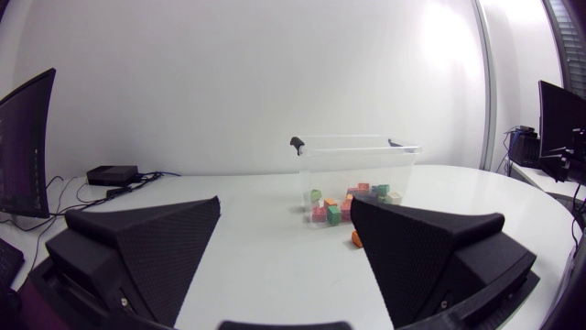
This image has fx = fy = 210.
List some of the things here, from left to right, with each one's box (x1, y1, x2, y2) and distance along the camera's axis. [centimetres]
- clear plastic bin: [290, 136, 421, 227]; 39.7 cm
- red block: [311, 207, 326, 223]; 42.4 cm
- green block: [327, 206, 342, 226]; 42.6 cm
- red block: [341, 200, 351, 222]; 42.6 cm
- green block: [376, 184, 390, 197]; 41.9 cm

